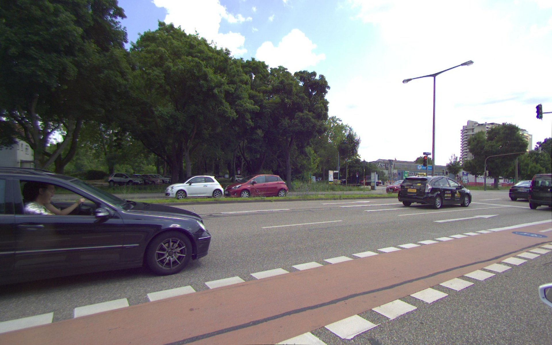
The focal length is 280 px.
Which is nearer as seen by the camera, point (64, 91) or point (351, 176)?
point (64, 91)

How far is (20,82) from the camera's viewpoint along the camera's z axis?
1572 cm

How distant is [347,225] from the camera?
26.7 feet

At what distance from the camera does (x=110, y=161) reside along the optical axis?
51.3 metres

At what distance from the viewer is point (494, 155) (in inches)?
2038

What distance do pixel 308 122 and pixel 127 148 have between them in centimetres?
3927

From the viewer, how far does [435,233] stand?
7.32 m

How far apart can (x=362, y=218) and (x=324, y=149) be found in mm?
64147

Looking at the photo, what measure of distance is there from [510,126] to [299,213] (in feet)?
191

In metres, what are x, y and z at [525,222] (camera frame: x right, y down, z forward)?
(8.19, 1.53, 9.36)

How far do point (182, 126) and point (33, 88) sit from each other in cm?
880

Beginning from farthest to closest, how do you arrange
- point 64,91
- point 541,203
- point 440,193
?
1. point 64,91
2. point 541,203
3. point 440,193

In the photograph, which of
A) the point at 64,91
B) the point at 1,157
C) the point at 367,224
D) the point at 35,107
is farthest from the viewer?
the point at 1,157

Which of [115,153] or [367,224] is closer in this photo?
[367,224]

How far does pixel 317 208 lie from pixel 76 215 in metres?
9.22

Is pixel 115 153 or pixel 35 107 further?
pixel 115 153

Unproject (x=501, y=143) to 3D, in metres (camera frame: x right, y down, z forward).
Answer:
(43.68, -5.95, 55.30)

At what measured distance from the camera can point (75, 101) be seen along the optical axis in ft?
62.5

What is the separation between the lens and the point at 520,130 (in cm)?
5019

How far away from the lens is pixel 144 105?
23.2 m

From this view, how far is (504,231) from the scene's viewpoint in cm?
769

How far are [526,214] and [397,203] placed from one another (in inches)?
198

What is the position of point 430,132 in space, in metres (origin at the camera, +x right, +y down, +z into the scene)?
(12.80, -3.38, 23.82)
